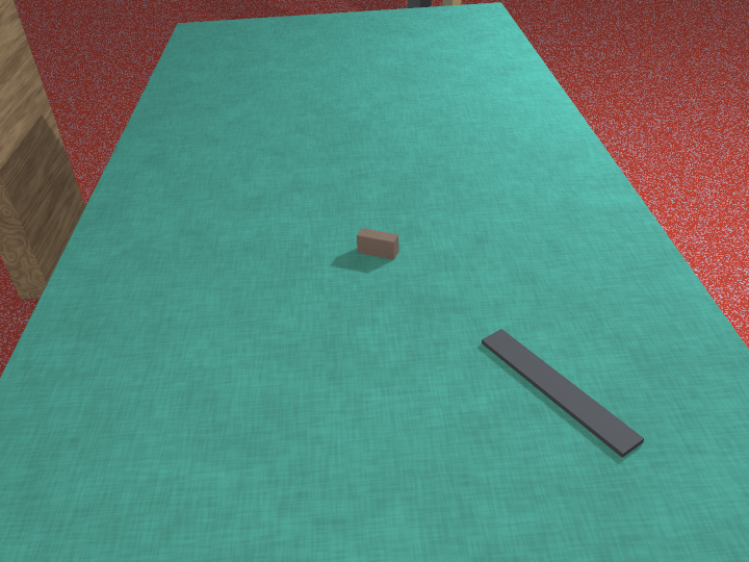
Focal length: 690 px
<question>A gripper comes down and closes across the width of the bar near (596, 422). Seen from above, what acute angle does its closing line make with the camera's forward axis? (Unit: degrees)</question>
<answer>55°.</answer>
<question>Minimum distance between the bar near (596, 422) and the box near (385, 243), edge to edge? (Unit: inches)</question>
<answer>7.8 inches.</answer>
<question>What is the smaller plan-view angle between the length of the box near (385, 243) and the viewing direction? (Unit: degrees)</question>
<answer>67°.</answer>
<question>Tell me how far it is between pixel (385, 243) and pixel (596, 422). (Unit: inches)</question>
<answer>14.6 inches.</answer>
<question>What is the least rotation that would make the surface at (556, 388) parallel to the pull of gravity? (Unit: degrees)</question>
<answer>90°.</answer>
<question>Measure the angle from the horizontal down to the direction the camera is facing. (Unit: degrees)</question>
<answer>38°.</answer>
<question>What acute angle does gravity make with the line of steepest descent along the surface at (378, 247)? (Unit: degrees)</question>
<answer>0°.</answer>
